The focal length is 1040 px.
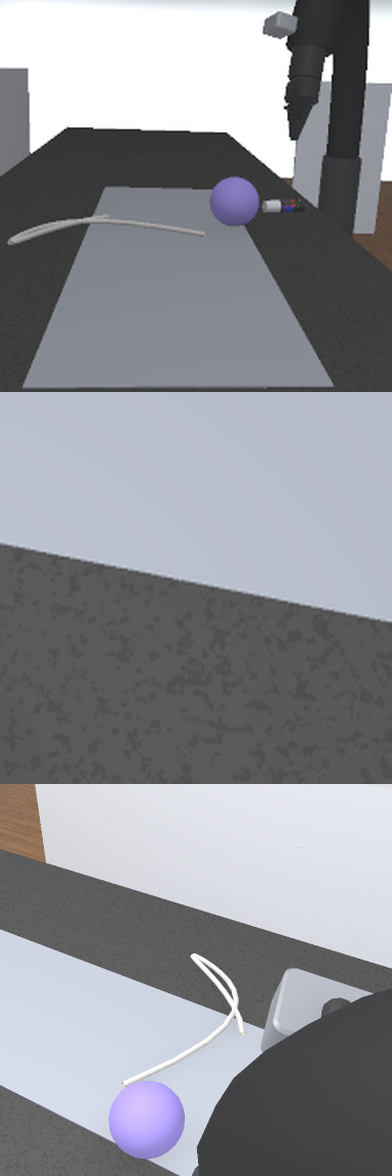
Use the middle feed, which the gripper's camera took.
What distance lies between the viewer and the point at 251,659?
265mm

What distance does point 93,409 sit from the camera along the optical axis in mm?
278

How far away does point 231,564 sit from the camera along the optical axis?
0.269 metres

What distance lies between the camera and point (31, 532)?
27.0cm
